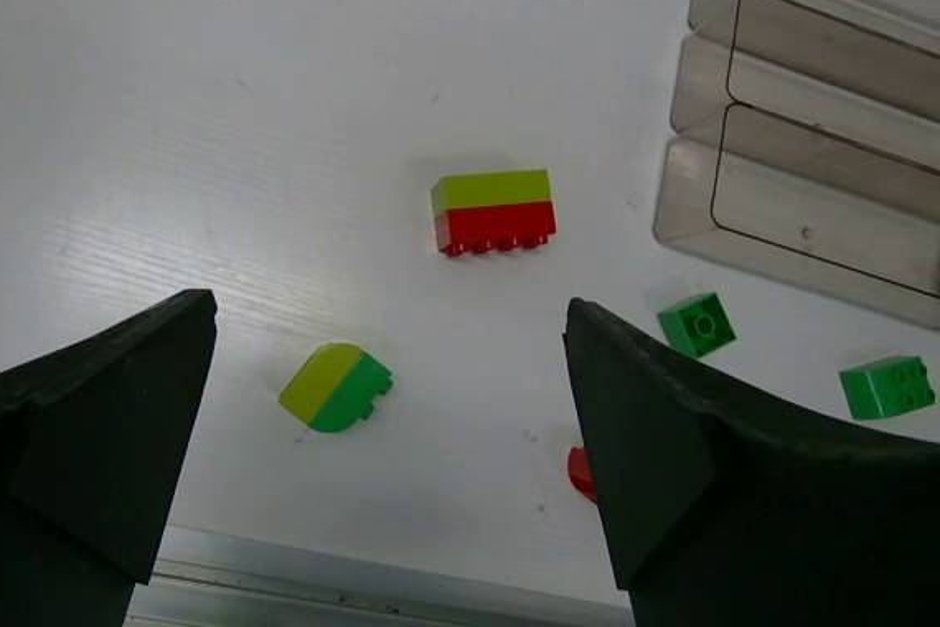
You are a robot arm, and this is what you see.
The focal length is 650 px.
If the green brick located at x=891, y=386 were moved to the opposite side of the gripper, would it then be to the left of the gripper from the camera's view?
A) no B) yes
B)
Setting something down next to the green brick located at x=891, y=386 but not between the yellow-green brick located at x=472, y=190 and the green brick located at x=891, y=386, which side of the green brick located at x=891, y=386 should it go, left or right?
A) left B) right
B)
